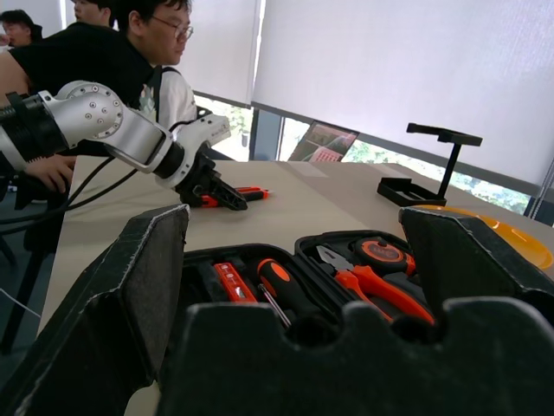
What is the distance between the camera and point (242, 347)? Tell me briefly.
Answer: Looking through the camera, point (242, 347) is about 1.7 inches away.
Point (168, 89) — depth? Tell me briefly.
Answer: The distance between the lens and point (168, 89) is 39.8 inches.
does the camera sit more than 10 inches from point (409, 199)
Answer: yes
Okay, point (504, 352) versus point (315, 204): which one's closer to the camera? Tell me briefly.
Answer: Of point (504, 352) and point (315, 204), the lower depth value goes to point (504, 352).
